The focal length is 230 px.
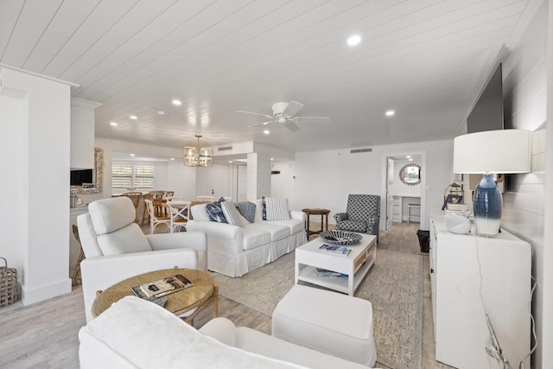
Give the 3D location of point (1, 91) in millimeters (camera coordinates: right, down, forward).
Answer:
(-2843, -964, 2406)

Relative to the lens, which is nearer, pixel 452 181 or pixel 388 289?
pixel 388 289

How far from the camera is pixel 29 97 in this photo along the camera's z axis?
7.95 feet

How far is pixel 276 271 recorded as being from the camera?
325 centimetres

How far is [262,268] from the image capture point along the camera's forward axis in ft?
11.0

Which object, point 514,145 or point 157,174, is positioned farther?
point 157,174

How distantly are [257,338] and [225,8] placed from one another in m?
1.94

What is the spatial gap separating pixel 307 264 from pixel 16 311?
2866mm

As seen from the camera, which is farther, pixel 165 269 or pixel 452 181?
pixel 452 181

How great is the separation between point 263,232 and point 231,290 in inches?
39.6

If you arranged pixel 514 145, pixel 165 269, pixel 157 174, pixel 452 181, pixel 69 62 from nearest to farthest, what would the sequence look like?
pixel 514 145 → pixel 165 269 → pixel 69 62 → pixel 452 181 → pixel 157 174

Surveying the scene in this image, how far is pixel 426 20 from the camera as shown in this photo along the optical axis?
1.60 m

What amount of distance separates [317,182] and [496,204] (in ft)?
20.1

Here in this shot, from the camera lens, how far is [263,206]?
450 cm

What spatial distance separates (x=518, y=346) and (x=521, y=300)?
28 cm

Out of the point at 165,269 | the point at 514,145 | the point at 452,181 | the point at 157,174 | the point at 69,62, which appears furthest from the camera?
the point at 157,174

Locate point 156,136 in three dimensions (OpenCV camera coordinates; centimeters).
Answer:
(-280, -113, 546)

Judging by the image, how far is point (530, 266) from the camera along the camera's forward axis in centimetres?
139

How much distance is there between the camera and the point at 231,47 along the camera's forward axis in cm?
195

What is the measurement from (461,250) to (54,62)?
384 centimetres

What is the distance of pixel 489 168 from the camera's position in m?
1.48

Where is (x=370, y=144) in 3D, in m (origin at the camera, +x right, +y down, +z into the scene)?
(2.56, -1.09, 6.37)

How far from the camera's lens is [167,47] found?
1988 millimetres
